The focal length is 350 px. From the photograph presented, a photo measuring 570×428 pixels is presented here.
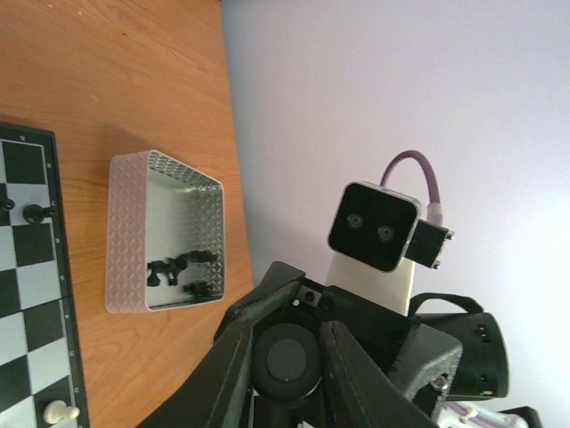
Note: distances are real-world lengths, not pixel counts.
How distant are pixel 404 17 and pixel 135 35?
1.636ft

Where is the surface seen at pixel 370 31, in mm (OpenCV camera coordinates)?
(174, -359, 679)

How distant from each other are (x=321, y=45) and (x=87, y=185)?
553mm

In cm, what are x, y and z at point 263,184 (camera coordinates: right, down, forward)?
(-4.2, -6.7, 76.5)

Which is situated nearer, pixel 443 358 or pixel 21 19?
pixel 443 358

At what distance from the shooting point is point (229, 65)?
764mm

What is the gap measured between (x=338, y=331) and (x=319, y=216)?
2.164ft

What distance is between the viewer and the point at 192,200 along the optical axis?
526mm

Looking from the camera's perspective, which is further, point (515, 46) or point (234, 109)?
point (234, 109)

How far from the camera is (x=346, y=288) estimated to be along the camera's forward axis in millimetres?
210

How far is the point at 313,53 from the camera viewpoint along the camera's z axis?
0.713 m

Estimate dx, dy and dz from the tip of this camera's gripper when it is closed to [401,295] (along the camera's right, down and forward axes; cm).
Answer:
(6.6, 1.0, 10.0)

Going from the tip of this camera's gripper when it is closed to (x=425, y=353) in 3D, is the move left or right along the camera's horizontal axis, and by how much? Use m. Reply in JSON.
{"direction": "right", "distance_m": 0.056}

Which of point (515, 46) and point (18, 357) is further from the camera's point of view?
point (515, 46)

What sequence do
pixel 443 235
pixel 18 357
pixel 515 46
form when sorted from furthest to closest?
1. pixel 515 46
2. pixel 18 357
3. pixel 443 235

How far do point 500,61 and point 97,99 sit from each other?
2.157ft

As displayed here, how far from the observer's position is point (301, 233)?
75.2cm

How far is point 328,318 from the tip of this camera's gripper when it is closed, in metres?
0.096

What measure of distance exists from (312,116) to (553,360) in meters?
0.645

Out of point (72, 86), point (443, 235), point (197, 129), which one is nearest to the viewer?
point (443, 235)

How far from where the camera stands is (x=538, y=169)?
0.612 metres

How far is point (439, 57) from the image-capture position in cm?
64.9

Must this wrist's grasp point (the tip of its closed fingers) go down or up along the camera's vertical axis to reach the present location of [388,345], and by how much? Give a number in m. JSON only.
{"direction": "down", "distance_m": 0.030}

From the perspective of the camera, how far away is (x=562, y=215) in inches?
23.87

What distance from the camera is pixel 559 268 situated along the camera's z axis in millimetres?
613

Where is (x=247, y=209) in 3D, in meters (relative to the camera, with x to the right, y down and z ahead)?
(-0.078, -0.013, 0.779)

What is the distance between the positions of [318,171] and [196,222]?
0.307m
